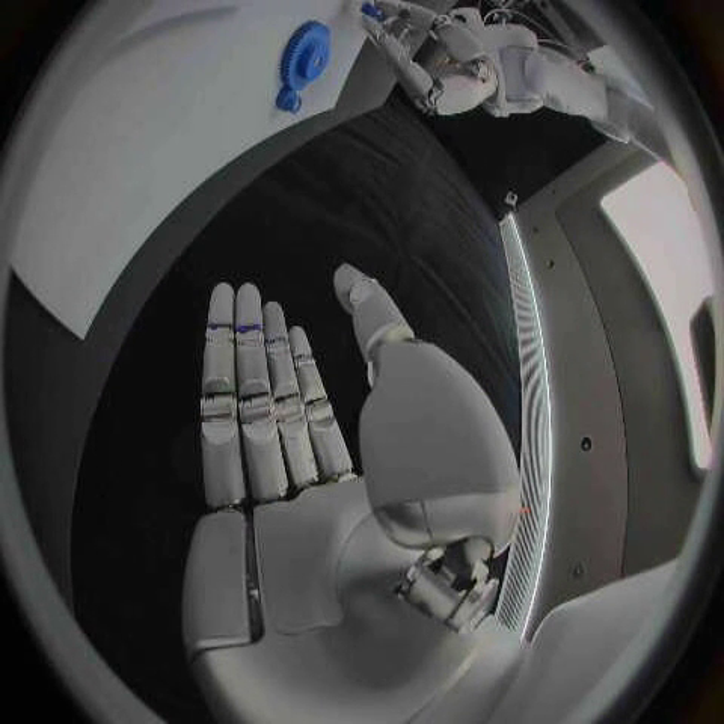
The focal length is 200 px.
With the spot at pixel x=447, y=305 as zero, what's the depth of the spot at pixel x=524, y=249? No need to be exact. 3 ft.
Which is nearest the camera out of the spot at pixel x=463, y=223 and the spot at pixel x=291, y=159? The spot at pixel x=291, y=159.
Would the spot at pixel x=323, y=220 be more than 4.7 ft from the camera in this shot? No.
depth from camera for the spot at pixel x=403, y=139
No need to be exact. 5 ft.
Any idea how far the spot at pixel x=403, y=139 is from the spot at pixel x=427, y=187? No need to be exact. 2 ft.
what's the real distance the spot at pixel x=447, y=305 to the spot at pixel x=524, y=249
No need to be exact. 7 ft.
Looking at this photo, what's the depth of the spot at pixel x=427, y=187? No need to be exact. 4 ft.
Not the pixel distance, the real one: how far is the spot at pixel x=323, y=220 from the spot at pixel x=463, y=223? No need to be exact. 5 ft.
